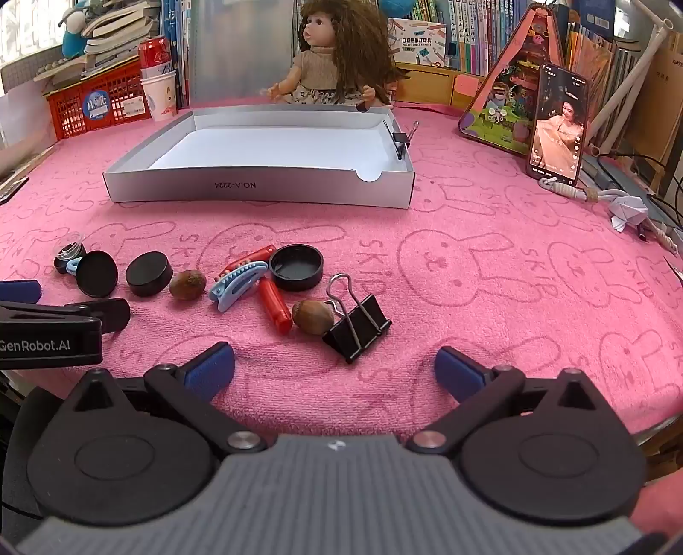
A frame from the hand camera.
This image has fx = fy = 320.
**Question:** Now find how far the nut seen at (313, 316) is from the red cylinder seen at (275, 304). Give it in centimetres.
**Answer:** 2.4

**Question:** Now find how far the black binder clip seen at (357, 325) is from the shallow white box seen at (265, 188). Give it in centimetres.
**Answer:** 15.3

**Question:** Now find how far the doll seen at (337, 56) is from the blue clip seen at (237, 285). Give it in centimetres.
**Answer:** 45.3

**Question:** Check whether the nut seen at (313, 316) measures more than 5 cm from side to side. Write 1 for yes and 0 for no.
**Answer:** 0

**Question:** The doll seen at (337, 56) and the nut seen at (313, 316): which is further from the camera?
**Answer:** doll

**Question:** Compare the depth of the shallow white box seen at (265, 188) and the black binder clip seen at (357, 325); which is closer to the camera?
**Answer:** black binder clip

